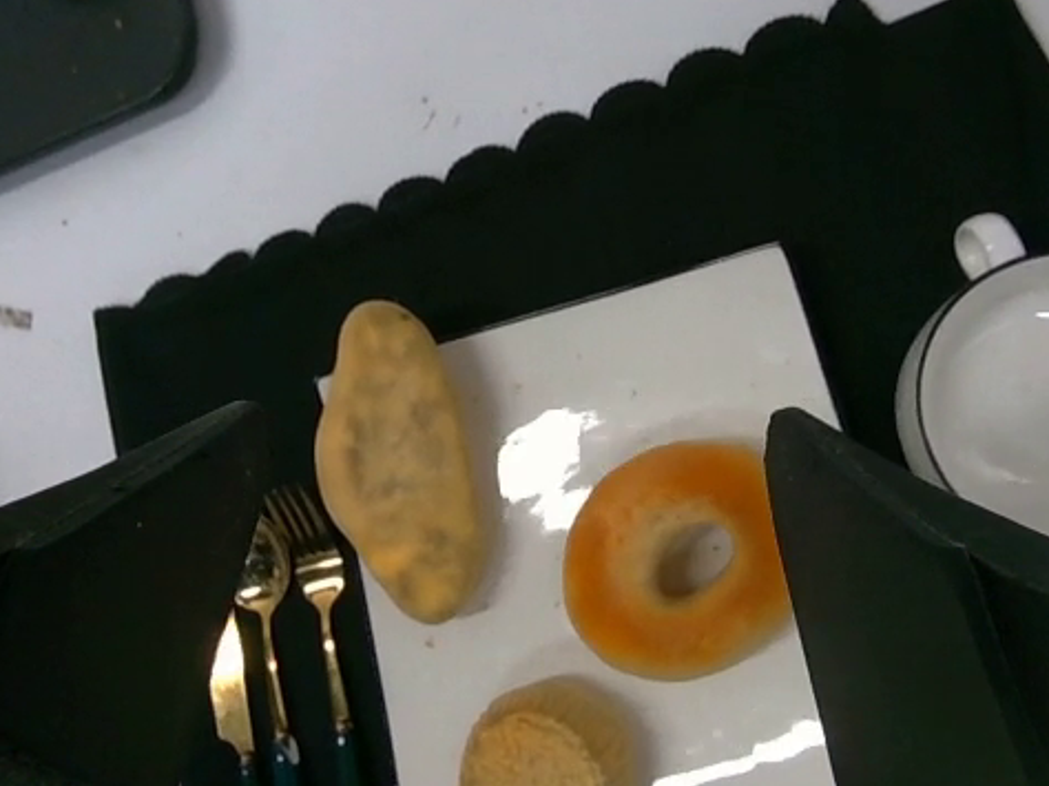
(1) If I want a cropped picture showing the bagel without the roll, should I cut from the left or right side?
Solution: left
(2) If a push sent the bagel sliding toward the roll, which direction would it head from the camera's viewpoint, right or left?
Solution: left
